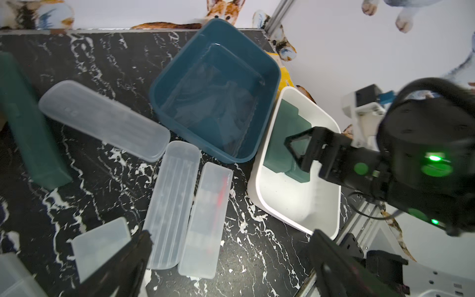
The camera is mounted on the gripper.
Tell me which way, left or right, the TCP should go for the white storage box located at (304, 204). right
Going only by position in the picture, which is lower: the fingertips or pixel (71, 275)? pixel (71, 275)
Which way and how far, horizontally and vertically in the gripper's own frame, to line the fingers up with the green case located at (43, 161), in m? left 0.255 m and down 0.032 m
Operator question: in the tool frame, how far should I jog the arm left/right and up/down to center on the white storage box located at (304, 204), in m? right 0.202 m and down 0.261 m
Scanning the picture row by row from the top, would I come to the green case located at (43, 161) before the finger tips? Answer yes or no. yes
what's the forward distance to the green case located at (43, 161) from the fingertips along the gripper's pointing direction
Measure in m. 0.128 m
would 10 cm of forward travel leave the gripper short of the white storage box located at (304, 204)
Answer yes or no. yes
